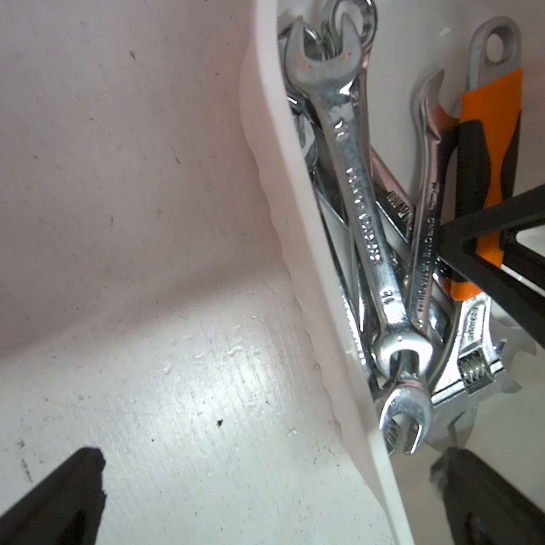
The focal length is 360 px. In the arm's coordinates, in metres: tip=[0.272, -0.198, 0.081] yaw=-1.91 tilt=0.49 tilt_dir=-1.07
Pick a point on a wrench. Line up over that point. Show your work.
Wrench: pixel (325, 80)
Spot straight below the gripper: (218, 371)
Error right in the picture ≈ 0.043 m
Error up in the picture ≈ 0.116 m
Picture right, in the arm's axes = (cos(yaw), sin(yaw)) = (cos(-1.91), sin(-1.91)) = (-0.333, -0.943)
Picture up, in the arm's axes = (-sin(yaw), cos(yaw)) = (0.943, -0.333)
Move = error right · picture right + error up · picture up = 0.043 · (-0.333, -0.943) + 0.116 · (0.943, -0.333) = (0.095, -0.079) m
Goal = tip + move = (0.272, -0.198) + (0.095, -0.079) = (0.367, -0.277) m
Distance to move = √(0.095² + (-0.079)²) = 0.124 m
Lined up before the move (within 0.02 m)? 0.124 ≥ 0.02, so no
